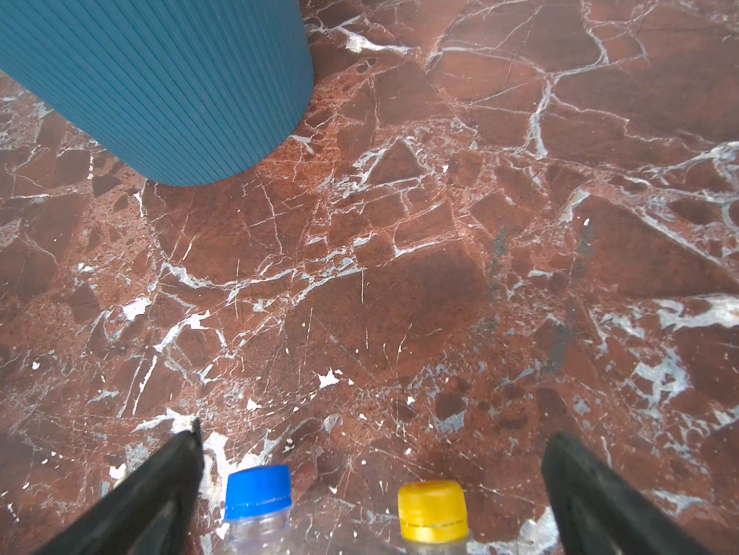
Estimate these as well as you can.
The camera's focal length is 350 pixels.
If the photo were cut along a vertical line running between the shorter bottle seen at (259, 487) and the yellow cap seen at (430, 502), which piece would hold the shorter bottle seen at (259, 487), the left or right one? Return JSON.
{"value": "left"}
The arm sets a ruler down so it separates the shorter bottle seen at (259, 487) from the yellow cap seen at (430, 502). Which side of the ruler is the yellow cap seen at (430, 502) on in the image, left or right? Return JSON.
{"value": "right"}
